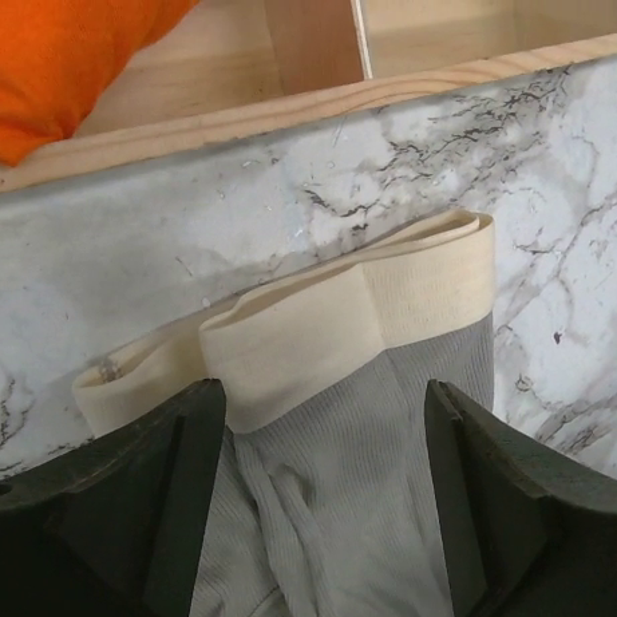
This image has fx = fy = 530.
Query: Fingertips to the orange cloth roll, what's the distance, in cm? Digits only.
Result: 10.1
